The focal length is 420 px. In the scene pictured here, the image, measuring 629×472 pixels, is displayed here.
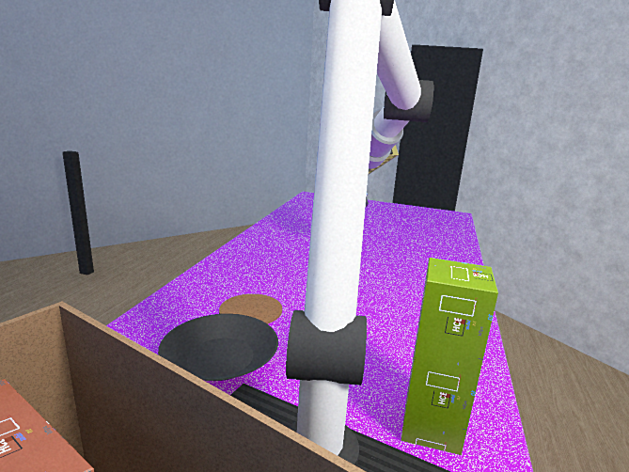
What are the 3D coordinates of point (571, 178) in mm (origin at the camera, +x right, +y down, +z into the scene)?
(1360, -306, 2174)

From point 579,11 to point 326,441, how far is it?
8.105ft

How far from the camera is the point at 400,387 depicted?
1.733 ft

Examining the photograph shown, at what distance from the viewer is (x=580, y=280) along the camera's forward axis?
220.9 centimetres

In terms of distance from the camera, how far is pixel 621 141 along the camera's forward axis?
77.24 inches

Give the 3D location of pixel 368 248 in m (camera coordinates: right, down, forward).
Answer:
(0.127, 0.030, 0.986)

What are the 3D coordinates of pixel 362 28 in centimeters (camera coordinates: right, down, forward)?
(3.9, -16.6, 33.9)

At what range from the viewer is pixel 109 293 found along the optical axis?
262.2 cm

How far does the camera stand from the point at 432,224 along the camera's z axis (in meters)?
1.200

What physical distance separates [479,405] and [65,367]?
44.2cm

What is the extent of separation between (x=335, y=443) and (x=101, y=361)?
0.206 m

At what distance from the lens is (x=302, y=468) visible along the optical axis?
0.231 metres

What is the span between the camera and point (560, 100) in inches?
85.08

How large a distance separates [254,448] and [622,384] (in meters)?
2.430

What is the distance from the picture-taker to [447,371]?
40.6cm

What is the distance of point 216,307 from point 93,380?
1.133 ft

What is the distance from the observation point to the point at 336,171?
0.340m

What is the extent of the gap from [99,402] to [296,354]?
168 millimetres
